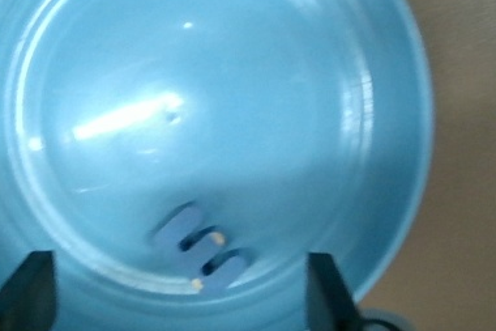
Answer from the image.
Q1. What forward advance puts the fingertips level with the blue plate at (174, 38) in cm? No need to be exact.
A1. Looks like 6 cm.

Q2. how much to move the arm left or right and up or down so it lines up with the blue plate
I need it in cm. No need to be exact.
A2. Needs 1 cm left and 8 cm up to point at the blue plate.

